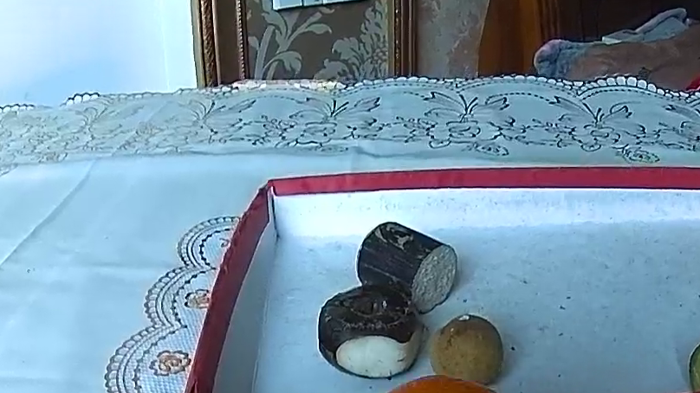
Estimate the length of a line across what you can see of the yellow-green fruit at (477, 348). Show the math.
Real size ~ 2.8 cm
Opposite edges: (431, 339), (502, 354)
Size in pixels = sqrt((502 - 431)**2 + (354 - 339)**2) = 73 px
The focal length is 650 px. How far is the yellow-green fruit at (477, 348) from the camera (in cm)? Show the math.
Depth = focal length * real size / size in pixels = 650 * 2.8 / 73 = 24.9 cm
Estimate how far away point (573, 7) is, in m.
1.265
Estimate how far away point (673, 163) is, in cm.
48.2
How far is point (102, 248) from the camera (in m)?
0.341
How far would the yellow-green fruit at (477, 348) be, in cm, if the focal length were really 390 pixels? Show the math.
Depth = focal length * real size / size in pixels = 390 * 2.8 / 73 = 15.0 cm
